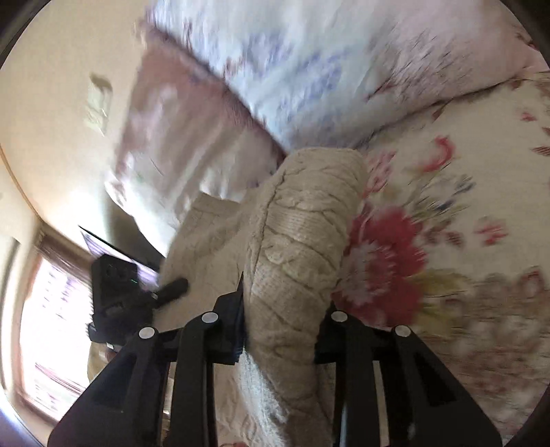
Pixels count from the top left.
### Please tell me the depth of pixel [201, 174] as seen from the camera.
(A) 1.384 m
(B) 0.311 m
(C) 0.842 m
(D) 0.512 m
(B) 0.311 m

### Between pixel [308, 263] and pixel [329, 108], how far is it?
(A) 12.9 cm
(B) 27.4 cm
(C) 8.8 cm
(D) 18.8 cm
(D) 18.8 cm

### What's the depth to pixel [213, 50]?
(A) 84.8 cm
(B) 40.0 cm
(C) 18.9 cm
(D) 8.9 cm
(C) 18.9 cm

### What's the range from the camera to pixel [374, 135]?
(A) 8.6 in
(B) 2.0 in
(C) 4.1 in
(A) 8.6 in

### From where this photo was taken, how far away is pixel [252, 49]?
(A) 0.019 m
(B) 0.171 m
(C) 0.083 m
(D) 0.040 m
(B) 0.171 m

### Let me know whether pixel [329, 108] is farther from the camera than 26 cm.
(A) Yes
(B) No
(B) No

